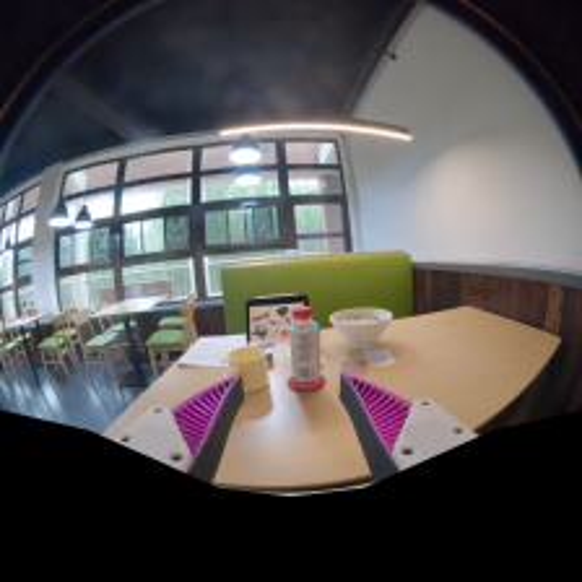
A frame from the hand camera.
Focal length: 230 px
Between pixel (x=333, y=214) and pixel (x=435, y=232), which is further from where the shot was taken? Reply in plain English. Looking at pixel (x=435, y=232) and pixel (x=333, y=214), the one further back is pixel (x=333, y=214).
Compare the depth of pixel (x=274, y=146) and pixel (x=419, y=159); which is closer to the camera? Reply in plain English. Looking at pixel (x=274, y=146) and pixel (x=419, y=159), the camera sits closer to pixel (x=419, y=159).
How far apart are pixel (x=105, y=297) and pixel (x=333, y=214) in real space, point to point? Round it. Reply in plain English. The actual distance between pixel (x=105, y=297) and pixel (x=333, y=214) is close to 380 cm.
quick q: pixel (x=211, y=149) under 400 cm from the cam? True or false? true
distance from camera to pixel (x=190, y=237)? Round it. Reply in plain English. Pixel (x=190, y=237) sits 296 cm from the camera.
Along the viewing direction, how far away is pixel (x=105, y=297)? Round it. Reply in plain English. The distance from the camera to pixel (x=105, y=297) is 256 cm.
